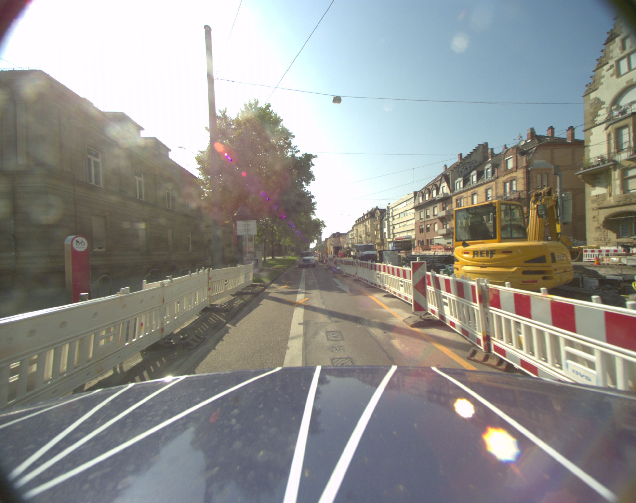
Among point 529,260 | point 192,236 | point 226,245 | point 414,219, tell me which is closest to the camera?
point 529,260

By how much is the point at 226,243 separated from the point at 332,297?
29206 mm

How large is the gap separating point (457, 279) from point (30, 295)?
16463 mm

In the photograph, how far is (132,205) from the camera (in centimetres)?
1547

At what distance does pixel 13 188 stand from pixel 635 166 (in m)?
40.9

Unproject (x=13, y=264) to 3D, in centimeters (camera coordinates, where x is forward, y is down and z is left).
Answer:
(1023, 48, 1403)

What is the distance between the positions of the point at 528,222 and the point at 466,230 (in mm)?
1914

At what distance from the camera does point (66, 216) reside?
1116cm

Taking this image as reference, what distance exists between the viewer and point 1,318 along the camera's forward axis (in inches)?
235

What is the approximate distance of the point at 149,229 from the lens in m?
17.1

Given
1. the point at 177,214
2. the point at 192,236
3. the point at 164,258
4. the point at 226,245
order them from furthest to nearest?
1. the point at 226,245
2. the point at 192,236
3. the point at 177,214
4. the point at 164,258

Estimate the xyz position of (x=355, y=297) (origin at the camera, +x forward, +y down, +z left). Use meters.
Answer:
(8.16, 1.58, -1.34)

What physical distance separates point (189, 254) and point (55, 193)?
488 inches

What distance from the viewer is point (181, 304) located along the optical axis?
15.2ft

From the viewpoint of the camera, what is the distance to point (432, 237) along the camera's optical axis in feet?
163

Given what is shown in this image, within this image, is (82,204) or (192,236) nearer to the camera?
(82,204)

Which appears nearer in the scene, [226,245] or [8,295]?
[8,295]

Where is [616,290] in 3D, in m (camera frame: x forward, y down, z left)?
(5.77, 0.94, -7.68)

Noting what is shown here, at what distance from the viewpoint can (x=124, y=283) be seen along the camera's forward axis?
12.8 meters

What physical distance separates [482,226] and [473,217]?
0.95m

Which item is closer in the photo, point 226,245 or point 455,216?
point 455,216

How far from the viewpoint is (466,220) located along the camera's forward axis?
599cm

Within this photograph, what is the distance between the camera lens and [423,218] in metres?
53.7
